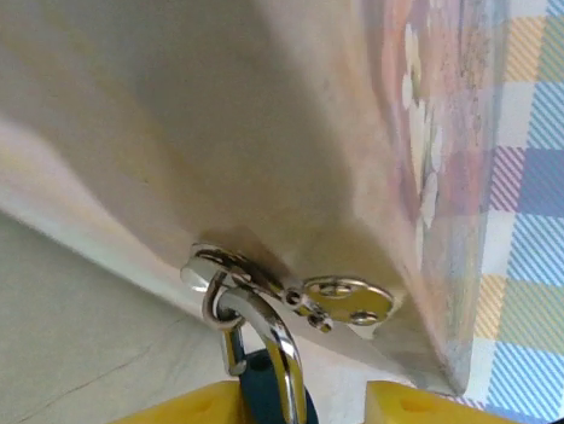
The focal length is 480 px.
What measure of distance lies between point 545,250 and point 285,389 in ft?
2.058

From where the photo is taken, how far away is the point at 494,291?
24.83 inches

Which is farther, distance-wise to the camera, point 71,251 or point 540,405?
point 540,405

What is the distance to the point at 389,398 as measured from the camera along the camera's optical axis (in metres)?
0.078

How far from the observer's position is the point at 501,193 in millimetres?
633

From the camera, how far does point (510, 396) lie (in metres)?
0.613

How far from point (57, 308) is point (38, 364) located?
0.015 m

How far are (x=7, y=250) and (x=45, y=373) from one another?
3.7cm

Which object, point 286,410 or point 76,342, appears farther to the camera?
point 76,342

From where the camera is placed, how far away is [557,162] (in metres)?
0.603

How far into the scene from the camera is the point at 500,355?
62.2 cm

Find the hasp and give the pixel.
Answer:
(341, 295)

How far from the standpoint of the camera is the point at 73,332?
136mm

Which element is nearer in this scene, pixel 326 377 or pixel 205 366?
pixel 205 366

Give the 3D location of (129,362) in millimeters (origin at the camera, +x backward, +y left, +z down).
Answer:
(-156, 50, 50)

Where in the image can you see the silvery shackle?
[275, 334]

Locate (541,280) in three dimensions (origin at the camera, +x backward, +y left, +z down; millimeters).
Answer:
(-603, -342, 90)

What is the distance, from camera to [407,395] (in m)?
0.080

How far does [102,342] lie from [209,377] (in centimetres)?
6.3
